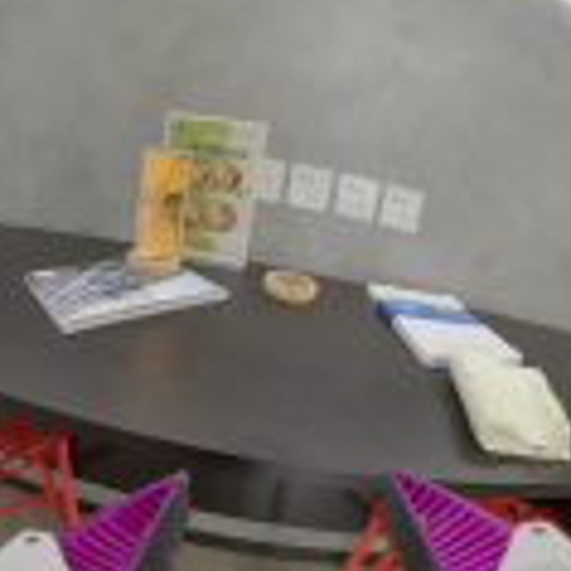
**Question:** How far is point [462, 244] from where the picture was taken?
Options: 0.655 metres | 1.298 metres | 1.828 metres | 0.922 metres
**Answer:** 0.922 metres

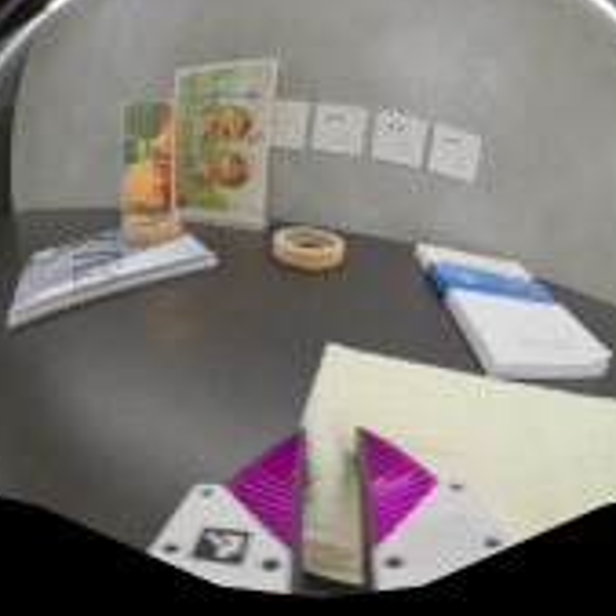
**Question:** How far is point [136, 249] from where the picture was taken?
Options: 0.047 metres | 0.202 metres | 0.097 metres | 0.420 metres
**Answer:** 0.420 metres

